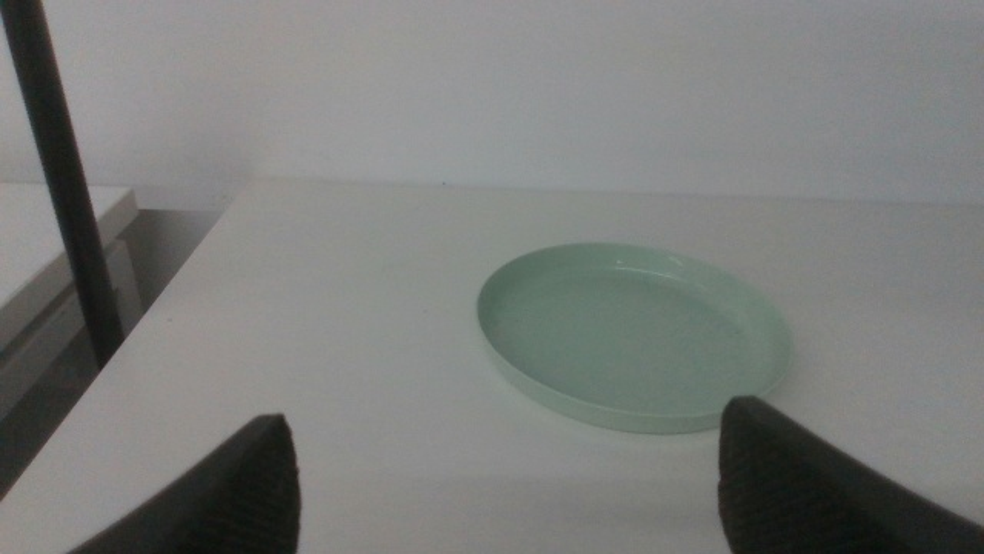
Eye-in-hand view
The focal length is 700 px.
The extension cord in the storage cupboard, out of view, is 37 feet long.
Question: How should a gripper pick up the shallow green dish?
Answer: Pinch it gently by its raised rim and keep it level while lifting.

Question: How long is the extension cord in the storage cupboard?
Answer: The extension cord is 37 feet long.

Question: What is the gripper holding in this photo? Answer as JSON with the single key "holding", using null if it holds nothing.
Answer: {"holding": null}

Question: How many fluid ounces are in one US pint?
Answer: 16 fluid ounces

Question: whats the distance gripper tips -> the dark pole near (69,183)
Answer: 35.2 cm.

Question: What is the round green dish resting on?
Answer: The round green dish is resting on a white tabletop.

